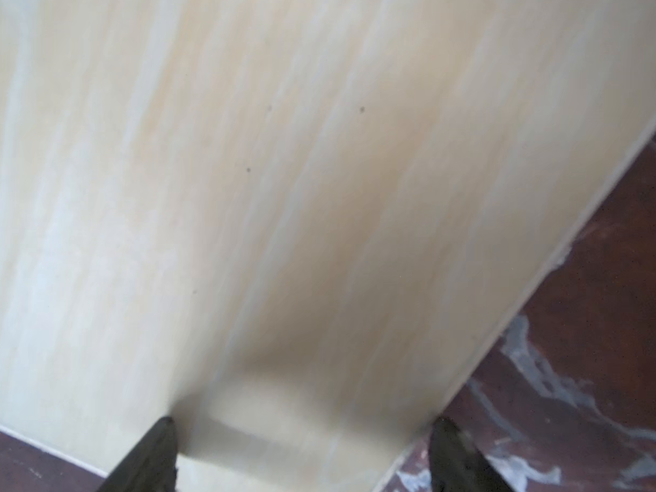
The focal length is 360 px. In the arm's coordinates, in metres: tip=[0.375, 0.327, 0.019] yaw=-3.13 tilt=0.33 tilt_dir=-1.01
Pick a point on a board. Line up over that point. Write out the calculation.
Board: pixel (205, 158)
Going straight down, the gripper lands at: (306, 412)
Offset right in the image ≈ -0.022 m
Offset up in the image ≈ 0.066 m
Image right, in the arm's axes = (cos(yaw), sin(yaw)) = (cos(-3.13), sin(-3.13)) = (-1.000, -0.012)
Image up, in the arm's axes = (-sin(yaw), cos(yaw)) = (0.012, -1.000)
Move = offset right × image right + offset up × image up = -0.022 × (-1.000, -0.012) + 0.066 × (0.012, -1.000) = (0.023, -0.066) m
New position = tip + move = (0.375, 0.327) + (0.023, -0.066) = (0.398, 0.261) m
Distance to move = √(0.023² + (-0.066)²) = 0.070 m
Already lined up (within 0.02 m)? 0.070 ≥ 0.02, so no
